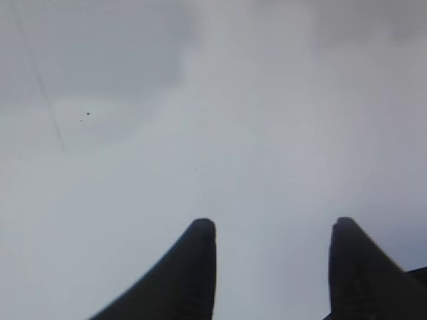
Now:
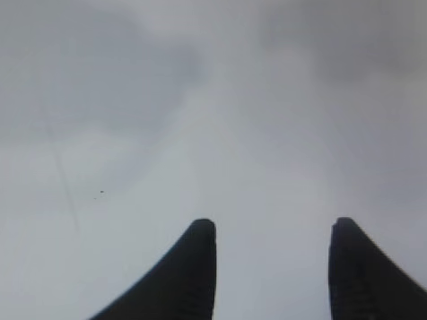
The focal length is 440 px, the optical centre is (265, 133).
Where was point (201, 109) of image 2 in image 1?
[191, 26]
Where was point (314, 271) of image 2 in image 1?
[310, 195]
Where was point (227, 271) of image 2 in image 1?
[222, 195]
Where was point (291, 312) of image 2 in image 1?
[287, 235]
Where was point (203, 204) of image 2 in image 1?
[195, 128]
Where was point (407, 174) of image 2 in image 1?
[408, 97]
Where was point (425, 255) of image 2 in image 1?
[423, 180]
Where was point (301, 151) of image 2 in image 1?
[298, 72]
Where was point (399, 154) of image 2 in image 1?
[401, 76]
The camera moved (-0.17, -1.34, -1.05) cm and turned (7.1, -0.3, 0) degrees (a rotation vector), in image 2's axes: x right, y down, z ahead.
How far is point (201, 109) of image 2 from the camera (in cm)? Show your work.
Same point in image 1: (191, 26)
Lens distortion: small
With the camera's turn undone = (191, 26) rotated by (-7.1, 0.3, 0) degrees = (195, 82)
Shift in y = 82 − 109 = -27 px
Pixels from centre = 82 − 133 = -51 px
Depth = (focal length × move down − pixels from centre × move ahead) / shift = (440 × (-1.34) − (-51) × (-1.05)) / (-27) = (-589.6 − 53.55) / (-27) = -643.15 / (-27) = 23.8 cm
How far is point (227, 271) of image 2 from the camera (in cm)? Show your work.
Same point in image 1: (222, 195)
Lens distortion: small
With the camera's turn undone = (222, 195) rotated by (-7.1, 0.3, 0) degrees = (223, 252)
Shift in y = 252 − 271 = -19 px
Pixels from centre = 252 − 133 = 119 px
Depth = (focal length × move down − pixels from centre × move ahead) / shift = (440 × (-1.34) − 119 × (-1.05)) / (-19) = (-589.6 − (-124.95)) / (-19) = -464.65 / (-19) = 24.5 cm
